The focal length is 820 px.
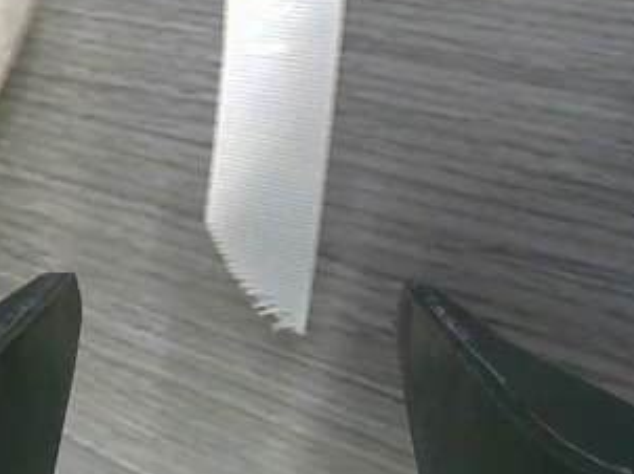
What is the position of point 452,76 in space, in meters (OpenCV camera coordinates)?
(0.023, -0.028, 0.143)

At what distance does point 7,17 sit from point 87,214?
4.8 centimetres

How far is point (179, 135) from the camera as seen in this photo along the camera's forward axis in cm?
16.5

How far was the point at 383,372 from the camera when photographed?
151mm

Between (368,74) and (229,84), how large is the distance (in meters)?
0.028

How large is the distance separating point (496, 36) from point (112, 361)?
0.335ft

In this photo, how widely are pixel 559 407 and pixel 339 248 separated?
0.068 m

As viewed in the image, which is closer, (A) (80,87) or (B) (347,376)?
(B) (347,376)

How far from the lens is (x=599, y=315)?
13.6cm

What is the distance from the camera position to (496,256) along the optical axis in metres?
0.142

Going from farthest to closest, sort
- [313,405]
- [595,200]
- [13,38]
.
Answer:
[13,38] → [313,405] → [595,200]

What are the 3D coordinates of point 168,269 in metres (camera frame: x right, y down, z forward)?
(-0.031, 0.007, 0.168)

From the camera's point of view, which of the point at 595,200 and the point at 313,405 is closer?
the point at 595,200

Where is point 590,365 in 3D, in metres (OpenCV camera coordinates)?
(0.044, 0.021, 0.137)

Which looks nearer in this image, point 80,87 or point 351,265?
point 351,265

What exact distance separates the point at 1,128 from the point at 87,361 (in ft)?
0.188

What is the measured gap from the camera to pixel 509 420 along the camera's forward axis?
3.61 inches

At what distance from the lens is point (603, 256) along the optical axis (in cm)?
13.6

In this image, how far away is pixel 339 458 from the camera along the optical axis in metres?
0.156

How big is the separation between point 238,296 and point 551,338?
0.059 m

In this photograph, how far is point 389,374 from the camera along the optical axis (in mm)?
151

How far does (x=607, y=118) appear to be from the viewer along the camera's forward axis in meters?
0.134

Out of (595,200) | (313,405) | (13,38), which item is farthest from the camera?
(13,38)
